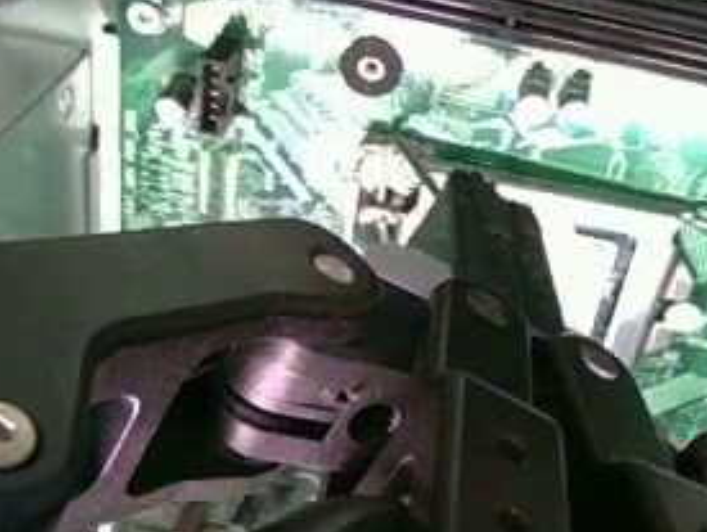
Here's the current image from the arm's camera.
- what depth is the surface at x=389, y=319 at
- About 120 millimeters.
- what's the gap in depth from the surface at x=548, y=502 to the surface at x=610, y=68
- Around 100 millimeters deeper.
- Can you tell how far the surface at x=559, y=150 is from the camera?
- Its depth is about 198 millimeters.
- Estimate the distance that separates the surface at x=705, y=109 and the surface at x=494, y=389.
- Roughly 108 millimeters.
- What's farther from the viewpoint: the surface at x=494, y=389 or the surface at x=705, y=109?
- The surface at x=705, y=109 is further away.
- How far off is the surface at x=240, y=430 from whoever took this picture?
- About 112 millimeters.
